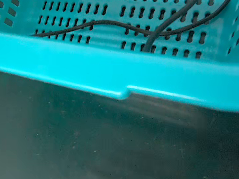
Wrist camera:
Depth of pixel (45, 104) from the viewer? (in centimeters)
Approx. 21.2 centimeters.

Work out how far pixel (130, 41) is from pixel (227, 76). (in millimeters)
Approx. 136 millimeters.

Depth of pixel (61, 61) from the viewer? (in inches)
Approx. 3.5 inches.

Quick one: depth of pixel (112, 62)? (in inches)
Approx. 3.2 inches.

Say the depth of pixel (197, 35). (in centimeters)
Approx. 18.0 centimeters.

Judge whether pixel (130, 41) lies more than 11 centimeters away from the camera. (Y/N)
Y.

